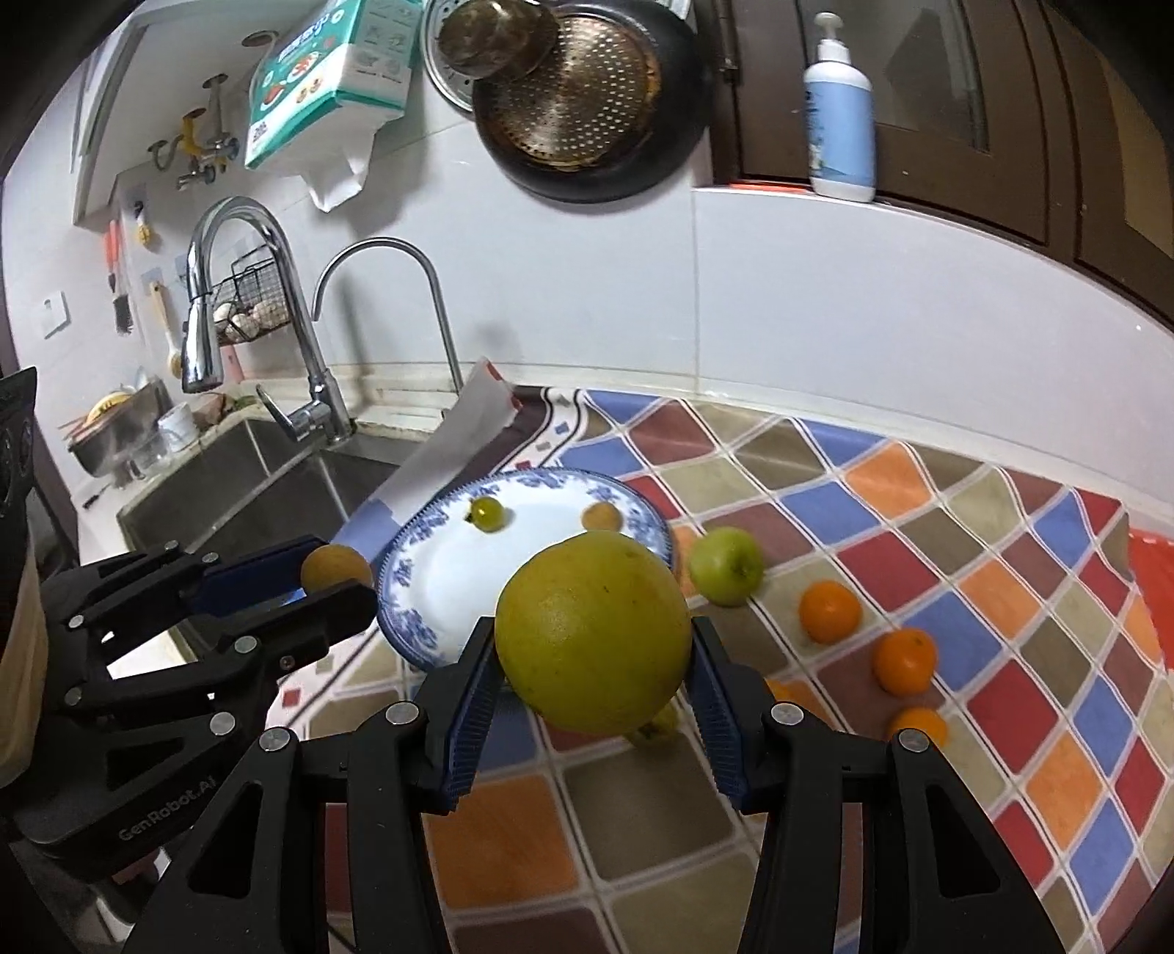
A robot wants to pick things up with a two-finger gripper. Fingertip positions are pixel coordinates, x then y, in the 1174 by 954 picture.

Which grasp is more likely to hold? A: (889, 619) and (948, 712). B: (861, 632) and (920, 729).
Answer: A

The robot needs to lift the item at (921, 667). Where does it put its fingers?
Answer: [[861, 642], [934, 702]]

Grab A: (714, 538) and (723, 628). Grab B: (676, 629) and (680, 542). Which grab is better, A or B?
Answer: A

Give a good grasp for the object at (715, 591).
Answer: [[674, 558], [777, 597]]

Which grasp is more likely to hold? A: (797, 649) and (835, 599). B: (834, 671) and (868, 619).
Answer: A

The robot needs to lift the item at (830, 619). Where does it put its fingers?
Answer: [[768, 634], [872, 611]]

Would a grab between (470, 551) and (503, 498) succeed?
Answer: Yes

